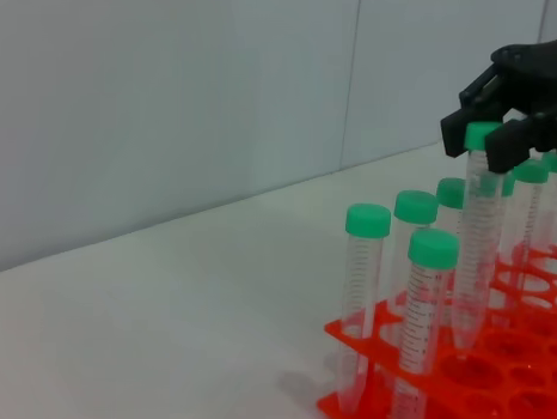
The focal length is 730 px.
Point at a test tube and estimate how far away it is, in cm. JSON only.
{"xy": [476, 246], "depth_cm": 34.7}
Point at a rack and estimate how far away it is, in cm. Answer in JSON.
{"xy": [533, 383], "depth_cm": 34.1}
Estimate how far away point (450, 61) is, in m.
0.844
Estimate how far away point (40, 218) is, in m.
0.534
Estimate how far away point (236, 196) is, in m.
0.673
